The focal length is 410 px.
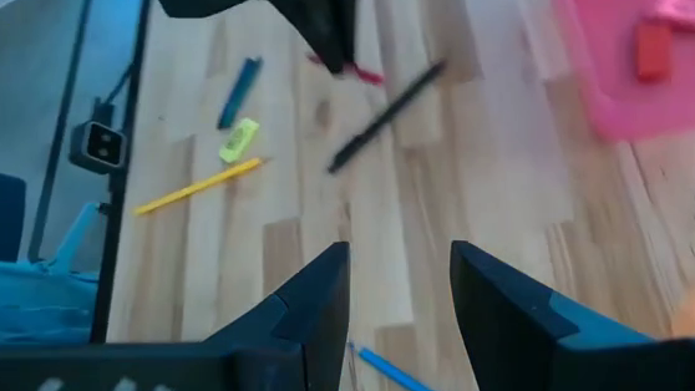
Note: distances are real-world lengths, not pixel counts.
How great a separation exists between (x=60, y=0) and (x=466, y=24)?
295.7 cm

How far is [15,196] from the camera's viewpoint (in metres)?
1.160

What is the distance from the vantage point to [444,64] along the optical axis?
1.191ft

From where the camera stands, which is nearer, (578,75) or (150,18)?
(578,75)

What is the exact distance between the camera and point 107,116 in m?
0.480

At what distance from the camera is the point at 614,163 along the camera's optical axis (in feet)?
0.933

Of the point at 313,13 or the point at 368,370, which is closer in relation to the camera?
the point at 313,13

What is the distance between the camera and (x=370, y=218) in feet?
1.133

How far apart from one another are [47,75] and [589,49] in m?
2.700

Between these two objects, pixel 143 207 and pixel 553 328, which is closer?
pixel 553 328

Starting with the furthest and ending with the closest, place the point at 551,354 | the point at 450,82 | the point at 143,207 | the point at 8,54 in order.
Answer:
1. the point at 8,54
2. the point at 143,207
3. the point at 450,82
4. the point at 551,354

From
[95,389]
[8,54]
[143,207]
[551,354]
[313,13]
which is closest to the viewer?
[95,389]

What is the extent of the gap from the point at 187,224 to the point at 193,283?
62mm

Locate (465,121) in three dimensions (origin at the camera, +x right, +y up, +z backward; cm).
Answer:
(10.1, 6.3, -33.9)

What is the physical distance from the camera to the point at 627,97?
11.59 inches

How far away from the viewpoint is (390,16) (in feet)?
1.325

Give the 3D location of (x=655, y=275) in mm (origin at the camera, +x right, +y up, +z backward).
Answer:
(203, -53, -255)

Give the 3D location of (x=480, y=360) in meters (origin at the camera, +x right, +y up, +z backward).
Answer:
(0.028, -0.035, -0.085)

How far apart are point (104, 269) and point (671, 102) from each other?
1.785 ft

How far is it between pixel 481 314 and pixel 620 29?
13.28 inches

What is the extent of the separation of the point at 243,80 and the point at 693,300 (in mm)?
436

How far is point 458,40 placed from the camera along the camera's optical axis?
36.5 cm

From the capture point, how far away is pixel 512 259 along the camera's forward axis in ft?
0.959
